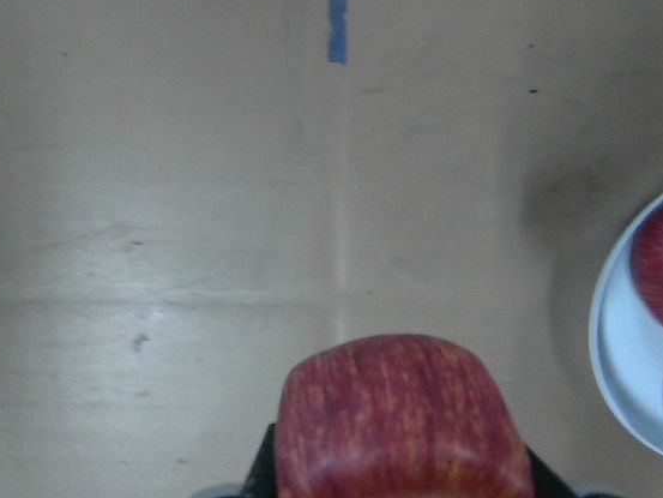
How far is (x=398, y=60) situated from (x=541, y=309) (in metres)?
0.16

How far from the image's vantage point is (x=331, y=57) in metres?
0.30

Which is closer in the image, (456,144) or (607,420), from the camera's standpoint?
(456,144)

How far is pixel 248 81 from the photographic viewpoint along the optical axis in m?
0.31

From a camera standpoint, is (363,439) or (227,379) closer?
(363,439)

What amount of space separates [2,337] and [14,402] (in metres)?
0.04

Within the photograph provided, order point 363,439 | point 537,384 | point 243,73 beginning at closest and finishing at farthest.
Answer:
1. point 363,439
2. point 243,73
3. point 537,384

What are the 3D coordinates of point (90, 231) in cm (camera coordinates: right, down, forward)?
(-14.0, -1.0, 32.8)

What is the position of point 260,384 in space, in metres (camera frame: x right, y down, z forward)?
(-0.043, 0.083, 0.341)

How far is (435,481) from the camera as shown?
10.6 centimetres

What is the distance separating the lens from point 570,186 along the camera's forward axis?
308mm

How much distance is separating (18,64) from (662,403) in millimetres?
414

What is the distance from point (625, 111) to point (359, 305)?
18.3cm

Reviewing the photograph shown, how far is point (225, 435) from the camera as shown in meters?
0.35

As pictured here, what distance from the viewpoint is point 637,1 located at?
0.29 meters

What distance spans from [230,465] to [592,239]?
258mm

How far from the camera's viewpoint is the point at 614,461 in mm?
339

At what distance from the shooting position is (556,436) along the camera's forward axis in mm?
337

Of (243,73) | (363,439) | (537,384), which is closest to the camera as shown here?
(363,439)

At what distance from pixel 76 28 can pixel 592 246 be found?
312 mm

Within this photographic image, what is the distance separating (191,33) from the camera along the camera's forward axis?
1.000ft

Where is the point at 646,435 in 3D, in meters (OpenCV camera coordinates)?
(0.180, 0.106, 0.312)
